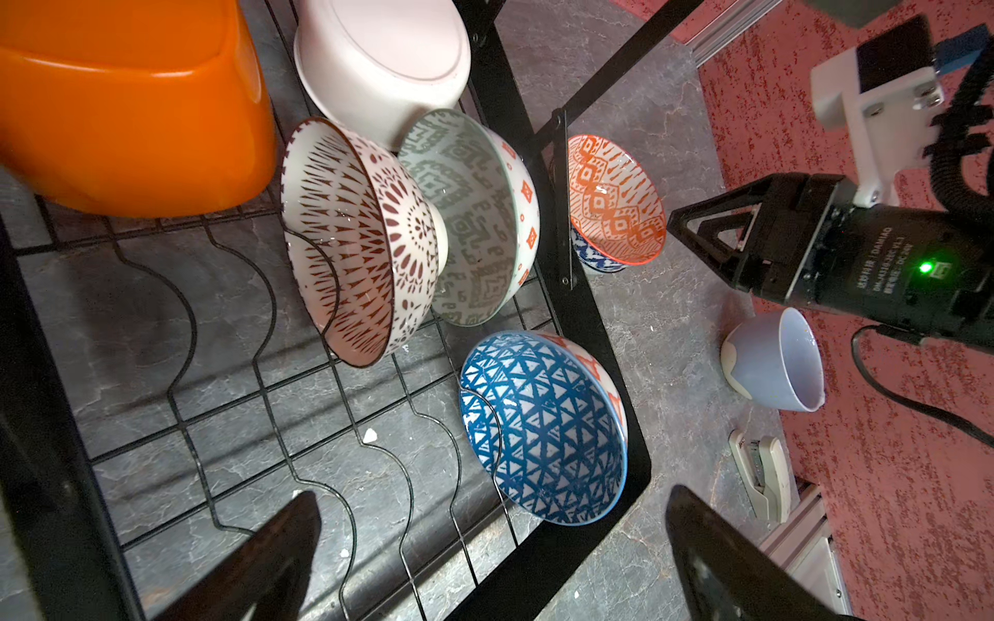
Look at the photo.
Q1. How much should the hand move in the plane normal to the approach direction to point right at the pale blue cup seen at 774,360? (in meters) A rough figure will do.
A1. The alignment correction needed for the pale blue cup seen at 774,360 in the gripper frame is 0.33 meters to the right and 0.14 meters down.

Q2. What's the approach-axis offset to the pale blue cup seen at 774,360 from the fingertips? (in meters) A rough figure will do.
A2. Something like 0.27 meters.

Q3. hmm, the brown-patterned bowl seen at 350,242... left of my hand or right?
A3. The answer is left.

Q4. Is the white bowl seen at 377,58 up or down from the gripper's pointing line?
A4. In the gripper frame, pointing straight at the white bowl seen at 377,58 requires the gripper to move up.

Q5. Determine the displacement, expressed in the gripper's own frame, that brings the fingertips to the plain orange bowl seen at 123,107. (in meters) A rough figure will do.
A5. In the end effector's frame, the offset from the fingertips to the plain orange bowl seen at 123,107 is 0.13 meters to the left, 0.09 meters up and 0.08 meters forward.

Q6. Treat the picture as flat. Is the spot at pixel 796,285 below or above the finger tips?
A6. In the picture, the spot at pixel 796,285 is above the finger tips.

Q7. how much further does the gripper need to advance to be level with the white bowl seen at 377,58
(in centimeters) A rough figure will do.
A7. The white bowl seen at 377,58: 17 centimeters.

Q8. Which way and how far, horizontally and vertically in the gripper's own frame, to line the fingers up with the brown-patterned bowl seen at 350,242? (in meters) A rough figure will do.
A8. To line the gripper up with the brown-patterned bowl seen at 350,242 in its own frame, it should move 0.09 meters to the left and 0.02 meters up.

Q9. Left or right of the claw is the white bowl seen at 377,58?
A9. Left, I think.

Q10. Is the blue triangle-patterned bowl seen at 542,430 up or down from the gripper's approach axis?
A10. In the gripper's frame, pointing straight at the blue triangle-patterned bowl seen at 542,430 requires the gripper to move down.

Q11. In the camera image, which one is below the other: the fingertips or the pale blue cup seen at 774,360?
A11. In the camera image, the fingertips are below the pale blue cup seen at 774,360.

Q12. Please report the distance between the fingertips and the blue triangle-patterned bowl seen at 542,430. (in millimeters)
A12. Around 153 millimeters to the blue triangle-patterned bowl seen at 542,430.

